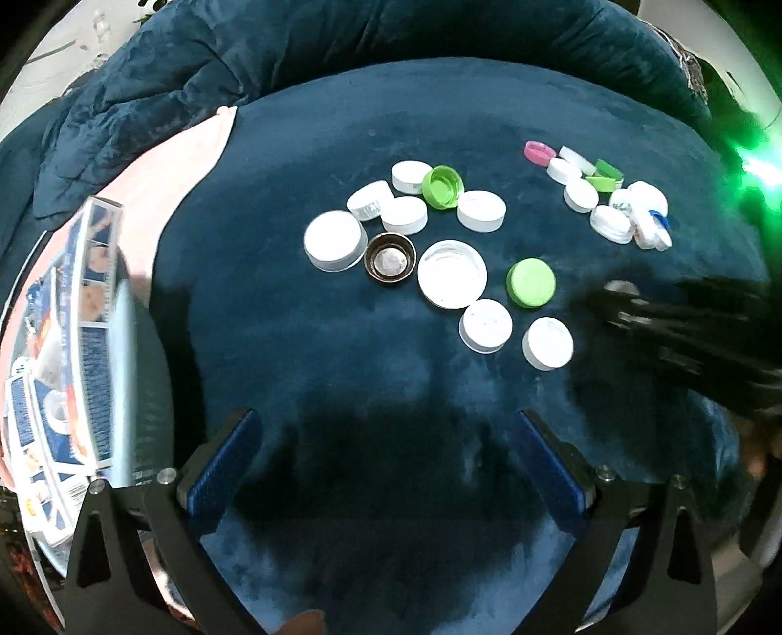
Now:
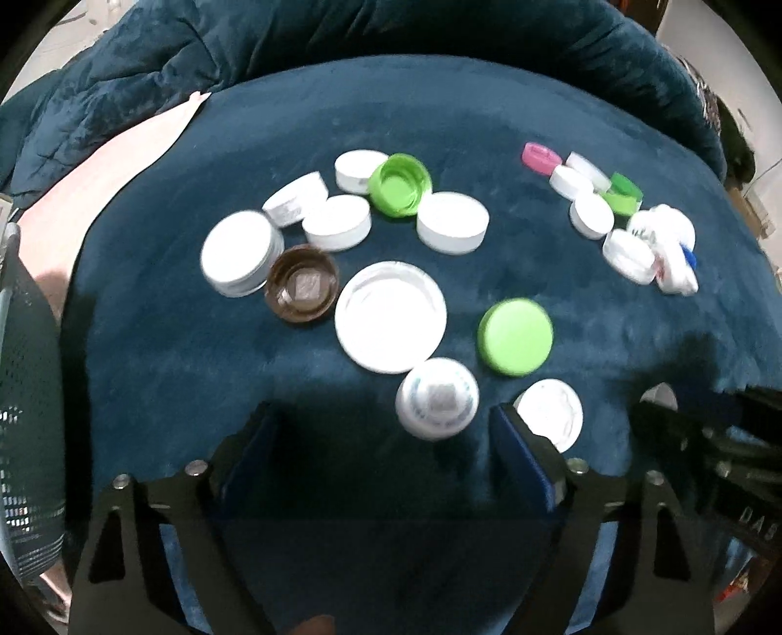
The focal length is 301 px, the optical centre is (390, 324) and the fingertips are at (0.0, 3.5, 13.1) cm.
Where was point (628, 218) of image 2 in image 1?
[610, 194]
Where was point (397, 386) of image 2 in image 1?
[459, 319]
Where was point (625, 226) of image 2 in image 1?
[608, 201]
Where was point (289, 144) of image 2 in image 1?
[340, 155]
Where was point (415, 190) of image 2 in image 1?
[451, 189]
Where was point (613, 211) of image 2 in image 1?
[597, 191]
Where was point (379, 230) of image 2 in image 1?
[432, 219]
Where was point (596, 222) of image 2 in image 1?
[583, 201]
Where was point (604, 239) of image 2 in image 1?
[590, 213]
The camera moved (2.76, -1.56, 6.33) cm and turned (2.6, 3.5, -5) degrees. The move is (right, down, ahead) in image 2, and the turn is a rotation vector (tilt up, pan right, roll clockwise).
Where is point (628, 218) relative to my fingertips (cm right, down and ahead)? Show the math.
Same point in image 1: (610, 194)
Lens distortion: too large to triangulate
Depth by eye ≈ 15.2 cm
Right of the camera ≈ 16.8 cm
Down from the camera ≈ -7.5 cm
From the fingertips = (right, down, depth) - fingertips = (16.8, -7.5, 15.2) - (0.0, 3.5, 13.1) = (16.8, -11.0, 2.1) cm
If I closed now, would that point be between the fingertips? no
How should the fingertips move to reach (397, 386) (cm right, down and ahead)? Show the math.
Same point in image 1: (459, 319)
Lens distortion: small
With the camera's turn undone = (459, 319) rotated by (-2.6, -3.5, 5) degrees = (440, 338)
Disparity in y = 338 - 386 = -48 px
Pixels from centre = 338 - 324 = 14 px
Depth = (focal length · move down - pixels from centre · move ahead) / disparity = (301 · (-1.56) - 14 · 6.33) / (-48) = (-469.56 - 88.62) / (-48) = -558.18 / (-48) = 11.6 cm
Right of the camera = (x - centre x) · depth / focal length = (397 - 390) · 11.6 / 301 = 0.3 cm
Down from the camera = (y - centre y) · depth / focal length = (386 - 324) · 11.6 / 301 = 2.4 cm
From the fingertips = (right, down, depth) - fingertips = (0.3, 2.4, 11.6) - (0.0, 3.5, 13.1) = (0.3, -1.1, -1.5) cm
If I closed now, would that point be between the fingertips? maybe
